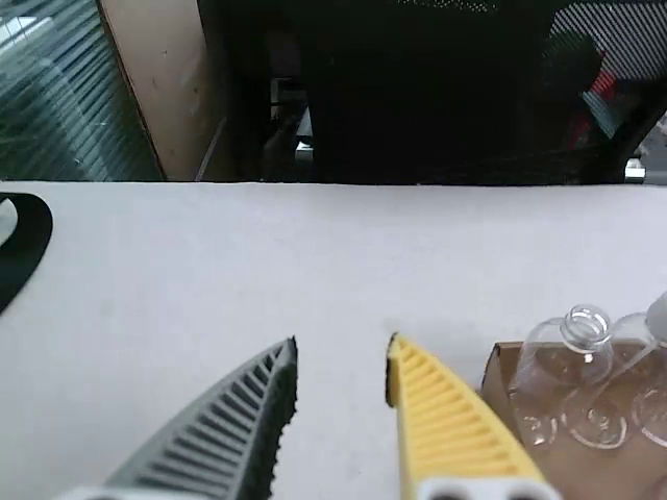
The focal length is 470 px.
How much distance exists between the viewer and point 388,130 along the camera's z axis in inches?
24.64

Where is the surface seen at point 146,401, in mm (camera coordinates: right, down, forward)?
(-125, 101, 315)

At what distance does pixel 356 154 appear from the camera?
0.669m

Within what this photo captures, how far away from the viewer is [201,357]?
1.106ft

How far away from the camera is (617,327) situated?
241 millimetres

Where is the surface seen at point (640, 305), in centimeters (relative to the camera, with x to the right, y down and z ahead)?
(23.3, 4.2, 35.8)

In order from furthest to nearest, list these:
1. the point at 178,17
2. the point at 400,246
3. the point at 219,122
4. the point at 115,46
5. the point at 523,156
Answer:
the point at 219,122, the point at 178,17, the point at 115,46, the point at 523,156, the point at 400,246

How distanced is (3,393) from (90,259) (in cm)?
12.5

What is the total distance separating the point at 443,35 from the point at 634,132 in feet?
0.990

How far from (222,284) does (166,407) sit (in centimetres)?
10.6

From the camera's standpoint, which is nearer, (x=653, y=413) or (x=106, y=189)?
(x=653, y=413)

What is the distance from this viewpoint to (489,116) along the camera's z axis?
1.920ft

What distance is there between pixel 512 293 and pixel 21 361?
0.369m

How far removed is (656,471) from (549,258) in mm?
173

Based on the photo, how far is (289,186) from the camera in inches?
18.51

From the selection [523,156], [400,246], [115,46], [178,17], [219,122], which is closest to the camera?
[400,246]

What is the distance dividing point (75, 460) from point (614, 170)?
708mm

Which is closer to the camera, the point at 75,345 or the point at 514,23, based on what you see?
the point at 75,345

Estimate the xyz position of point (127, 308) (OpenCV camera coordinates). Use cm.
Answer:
(-16.1, 4.6, 36.9)

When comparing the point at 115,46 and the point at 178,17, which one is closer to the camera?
the point at 115,46

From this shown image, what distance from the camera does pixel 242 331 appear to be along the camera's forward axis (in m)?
0.352

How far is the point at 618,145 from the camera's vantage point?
63.4 cm

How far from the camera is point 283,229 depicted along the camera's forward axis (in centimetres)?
42.8
